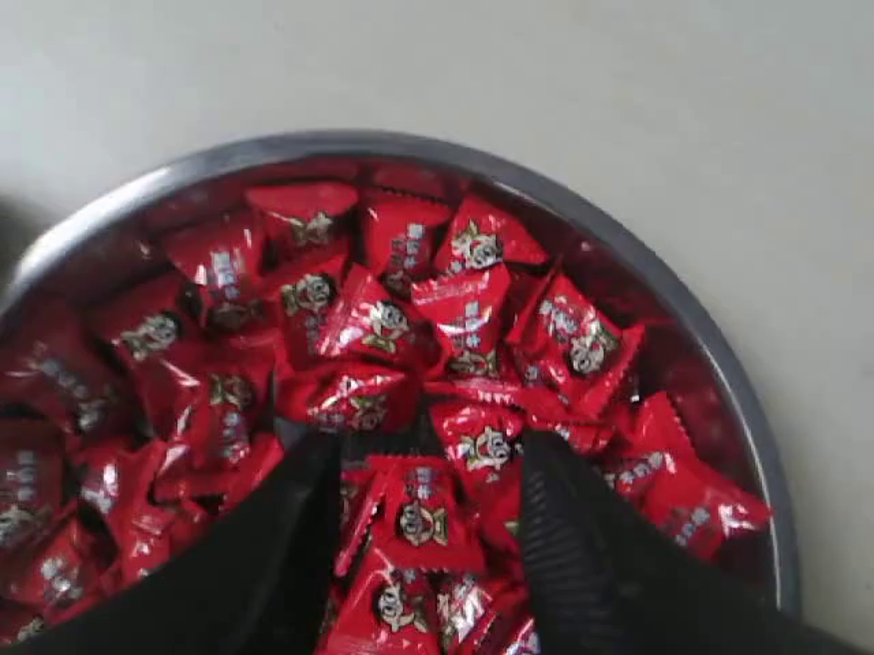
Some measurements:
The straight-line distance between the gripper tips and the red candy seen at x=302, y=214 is 0.093 m.
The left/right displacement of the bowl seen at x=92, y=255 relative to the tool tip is 0.090 m to the left.
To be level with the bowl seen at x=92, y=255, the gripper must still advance 0.072 m.
